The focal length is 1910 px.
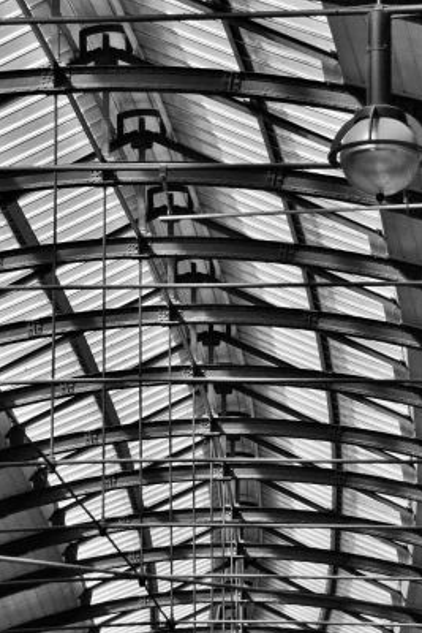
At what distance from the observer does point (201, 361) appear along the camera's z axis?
44252 mm

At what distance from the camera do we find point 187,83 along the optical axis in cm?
2853

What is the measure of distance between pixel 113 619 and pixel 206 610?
305 centimetres

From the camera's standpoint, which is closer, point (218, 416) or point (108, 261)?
point (108, 261)

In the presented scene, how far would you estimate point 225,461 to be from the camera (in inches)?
1693

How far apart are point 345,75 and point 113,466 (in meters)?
23.5

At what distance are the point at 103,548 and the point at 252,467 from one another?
6562 millimetres

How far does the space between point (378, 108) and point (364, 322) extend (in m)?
22.7

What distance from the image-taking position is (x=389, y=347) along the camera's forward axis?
38.7m

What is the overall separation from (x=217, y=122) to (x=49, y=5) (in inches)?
180

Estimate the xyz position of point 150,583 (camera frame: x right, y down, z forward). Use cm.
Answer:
(-174, 773, 5558)

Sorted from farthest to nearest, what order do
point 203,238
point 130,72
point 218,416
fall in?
point 218,416, point 203,238, point 130,72

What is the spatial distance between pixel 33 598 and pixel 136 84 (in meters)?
29.7

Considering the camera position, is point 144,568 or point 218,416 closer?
point 218,416

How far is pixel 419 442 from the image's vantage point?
4107cm

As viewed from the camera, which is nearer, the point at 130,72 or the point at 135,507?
the point at 130,72

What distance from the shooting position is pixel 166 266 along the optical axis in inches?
1490

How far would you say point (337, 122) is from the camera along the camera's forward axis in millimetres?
30562

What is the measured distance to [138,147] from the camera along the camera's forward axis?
33.6m

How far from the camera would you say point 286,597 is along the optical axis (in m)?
54.5

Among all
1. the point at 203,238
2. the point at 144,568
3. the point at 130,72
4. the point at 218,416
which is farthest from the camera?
the point at 144,568

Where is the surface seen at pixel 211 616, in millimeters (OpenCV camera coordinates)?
(0, 8894, 56853)

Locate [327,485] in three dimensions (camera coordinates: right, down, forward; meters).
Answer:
(2.80, 4.03, 45.83)
